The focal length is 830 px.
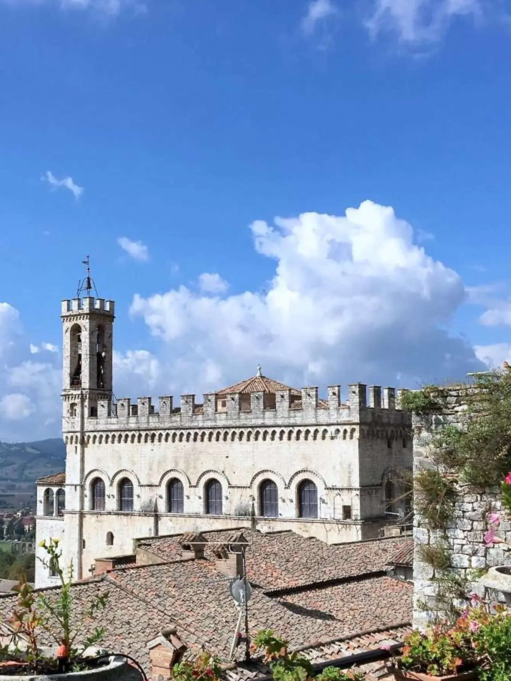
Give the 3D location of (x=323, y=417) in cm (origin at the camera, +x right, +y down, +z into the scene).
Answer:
(277, 318, 3400)

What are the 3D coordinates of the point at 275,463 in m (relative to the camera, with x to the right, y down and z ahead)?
(0.85, 5.23, 35.22)

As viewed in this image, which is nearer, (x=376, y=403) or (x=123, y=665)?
(x=123, y=665)

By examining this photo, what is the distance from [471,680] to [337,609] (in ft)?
51.2

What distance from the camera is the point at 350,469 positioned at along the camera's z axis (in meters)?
33.2

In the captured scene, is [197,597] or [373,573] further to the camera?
[373,573]

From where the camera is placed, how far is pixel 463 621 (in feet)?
13.8

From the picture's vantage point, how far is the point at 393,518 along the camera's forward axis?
34.6 metres

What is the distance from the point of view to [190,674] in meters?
2.92

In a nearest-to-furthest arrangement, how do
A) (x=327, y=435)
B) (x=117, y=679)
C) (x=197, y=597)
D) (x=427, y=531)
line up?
(x=117, y=679)
(x=427, y=531)
(x=197, y=597)
(x=327, y=435)

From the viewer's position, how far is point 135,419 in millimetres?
39595

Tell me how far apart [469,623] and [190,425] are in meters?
33.7

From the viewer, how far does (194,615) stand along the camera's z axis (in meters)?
16.4

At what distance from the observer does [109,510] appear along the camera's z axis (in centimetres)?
4005

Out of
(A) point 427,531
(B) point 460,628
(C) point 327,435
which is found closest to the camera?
(B) point 460,628

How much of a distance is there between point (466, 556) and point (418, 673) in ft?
26.5

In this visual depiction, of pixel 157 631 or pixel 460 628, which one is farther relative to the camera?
pixel 157 631

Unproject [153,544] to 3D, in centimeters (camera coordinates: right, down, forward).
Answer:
(-316, 634, 2552)

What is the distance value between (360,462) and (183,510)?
937 cm

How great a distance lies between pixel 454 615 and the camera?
1113 cm

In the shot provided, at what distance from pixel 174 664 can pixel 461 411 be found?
8.58 metres

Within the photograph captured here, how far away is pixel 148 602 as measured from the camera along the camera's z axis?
1663 cm

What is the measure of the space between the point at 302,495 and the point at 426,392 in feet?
78.3
